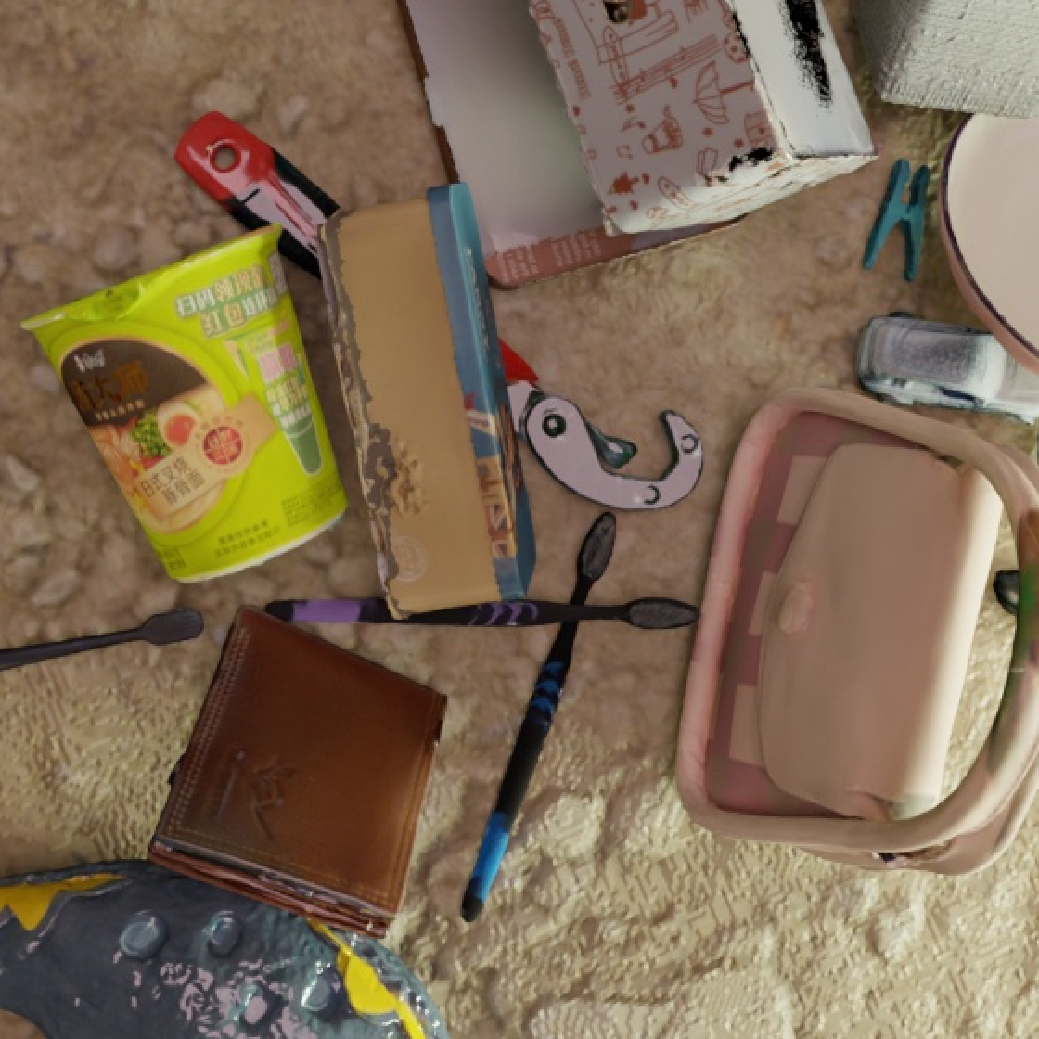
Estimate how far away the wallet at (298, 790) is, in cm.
69.2
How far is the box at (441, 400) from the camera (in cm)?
69.8
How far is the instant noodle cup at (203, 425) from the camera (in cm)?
69.4
